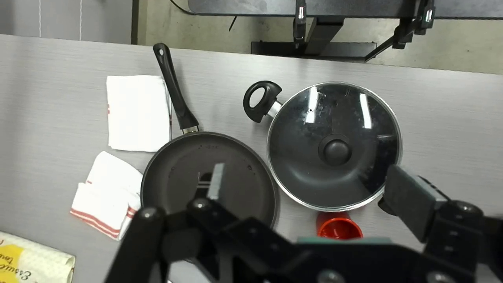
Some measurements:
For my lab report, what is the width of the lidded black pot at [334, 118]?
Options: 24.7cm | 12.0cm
24.7cm
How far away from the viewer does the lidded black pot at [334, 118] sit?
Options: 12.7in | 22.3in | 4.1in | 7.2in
22.3in
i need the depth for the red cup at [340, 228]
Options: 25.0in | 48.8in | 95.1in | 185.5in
25.0in
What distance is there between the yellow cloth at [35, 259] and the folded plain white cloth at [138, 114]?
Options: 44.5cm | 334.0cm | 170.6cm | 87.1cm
44.5cm
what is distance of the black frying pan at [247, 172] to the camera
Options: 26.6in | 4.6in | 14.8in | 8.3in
26.6in
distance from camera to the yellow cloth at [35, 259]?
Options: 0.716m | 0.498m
0.716m
